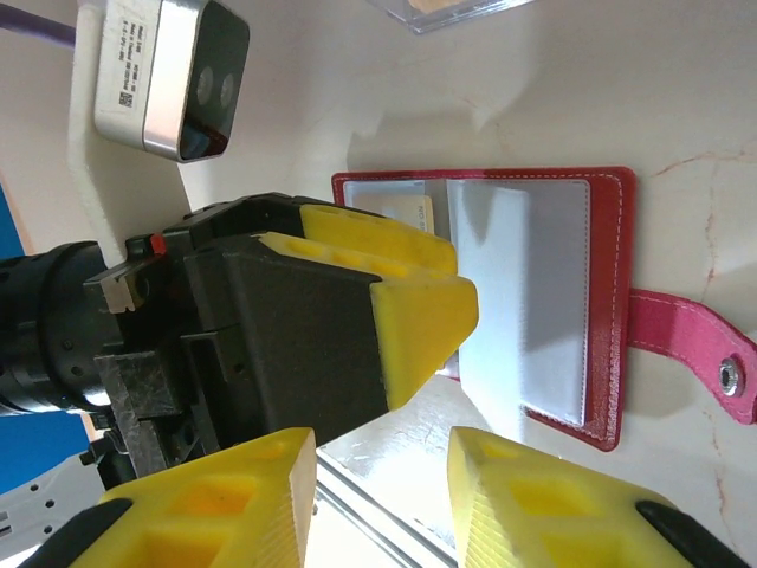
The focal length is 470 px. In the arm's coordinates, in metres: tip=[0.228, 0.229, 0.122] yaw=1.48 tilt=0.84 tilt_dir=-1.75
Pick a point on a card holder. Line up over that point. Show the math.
Card holder: at (606, 297)
Going straight down, the gripper lands at: (603, 307)
Gap right in the picture ≈ 0.001 m
Gap up in the picture ≈ 0.003 m
Picture right, in the arm's axes = (cos(yaw), sin(yaw)) = (cos(1.48), sin(1.48)) = (0.091, 0.996)
Picture up, in the arm's axes = (-sin(yaw), cos(yaw)) = (-0.996, 0.091)
Move = gap right · picture right + gap up · picture up = 0.001 · (0.091, 0.996) + 0.003 · (-0.996, 0.091) = (-0.003, 0.001) m
New position = tip + move = (0.228, 0.229) + (-0.003, 0.001) = (0.225, 0.230) m
Length of the move = √((-0.003)² + 0.001²) = 0.003 m
Lined up to begin with (within 0.02 m)? 0.003 < 0.02, so yes
